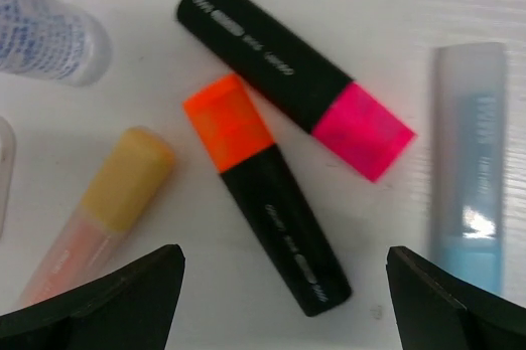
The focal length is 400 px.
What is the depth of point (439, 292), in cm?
9.6
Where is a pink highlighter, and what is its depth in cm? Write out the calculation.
Pixel: (298, 79)
Edges: (271, 101), (312, 48)
Size in pixels = √((312 - 271)² + (101 - 48)²) = 67 px
Actual size ≈ 2.5 cm
Depth = focal length · actual size / size in pixels = 400 · 2.5 / 67 = 14.9 cm
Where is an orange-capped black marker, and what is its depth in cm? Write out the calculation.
Pixel: (247, 157)
Edges: (207, 87), (331, 307)
Size in pixels = √((331 - 207)² + (307 - 87)²) = 253 px
Actual size ≈ 10.2 cm
Depth = focal length · actual size / size in pixels = 400 · 10.2 / 253 = 16.1 cm
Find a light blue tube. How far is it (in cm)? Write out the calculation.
Pixel: (471, 100)
Edges: (438, 167), (503, 169)
Size in pixels = √((503 - 438)² + (169 - 167)²) = 65 px
Actual size ≈ 2.4 cm
Depth = focal length · actual size / size in pixels = 400 · 2.4 / 65 = 14.8 cm
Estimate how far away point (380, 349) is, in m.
0.178
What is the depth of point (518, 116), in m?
0.153
